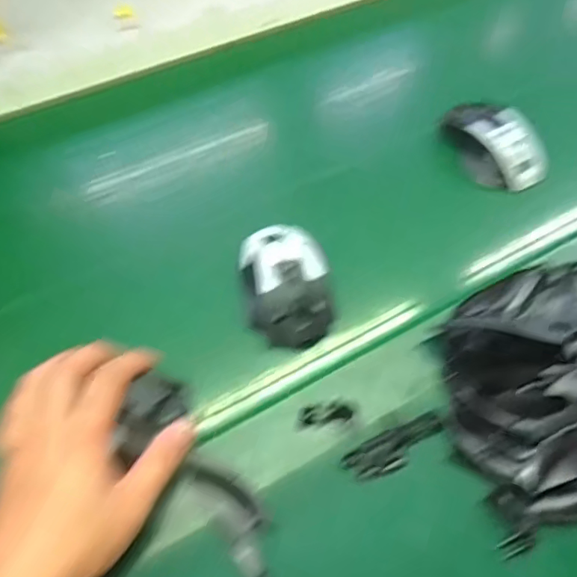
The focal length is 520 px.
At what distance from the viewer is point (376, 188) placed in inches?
30.72

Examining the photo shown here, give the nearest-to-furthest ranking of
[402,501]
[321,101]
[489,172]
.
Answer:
[402,501] → [489,172] → [321,101]

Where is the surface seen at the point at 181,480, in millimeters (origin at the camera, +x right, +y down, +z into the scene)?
(-74, 134, 361)

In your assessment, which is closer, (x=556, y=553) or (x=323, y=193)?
(x=556, y=553)

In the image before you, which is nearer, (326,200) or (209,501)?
(209,501)

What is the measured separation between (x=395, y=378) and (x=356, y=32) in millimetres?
502

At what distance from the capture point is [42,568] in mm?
280

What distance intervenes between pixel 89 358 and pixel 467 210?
658 millimetres

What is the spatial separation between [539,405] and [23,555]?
35.1 cm

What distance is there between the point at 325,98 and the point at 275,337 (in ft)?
1.34

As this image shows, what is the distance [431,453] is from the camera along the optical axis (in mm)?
376

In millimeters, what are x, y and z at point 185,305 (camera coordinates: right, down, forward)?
(-122, 20, 611)

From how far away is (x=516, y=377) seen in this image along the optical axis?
1.321 ft

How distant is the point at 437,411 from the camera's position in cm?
39.0

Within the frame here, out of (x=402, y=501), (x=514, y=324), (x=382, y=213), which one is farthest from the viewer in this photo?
(x=382, y=213)

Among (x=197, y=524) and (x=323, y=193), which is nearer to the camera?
(x=197, y=524)

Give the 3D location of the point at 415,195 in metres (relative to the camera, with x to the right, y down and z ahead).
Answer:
(0.199, -0.145, 0.806)

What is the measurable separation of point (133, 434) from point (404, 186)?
58.8 cm

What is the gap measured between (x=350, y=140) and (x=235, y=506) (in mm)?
548

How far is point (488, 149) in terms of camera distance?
50.3 cm

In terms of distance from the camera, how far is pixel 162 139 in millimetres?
551

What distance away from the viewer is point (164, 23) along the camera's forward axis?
0.61 m

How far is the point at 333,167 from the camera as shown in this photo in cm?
74.1
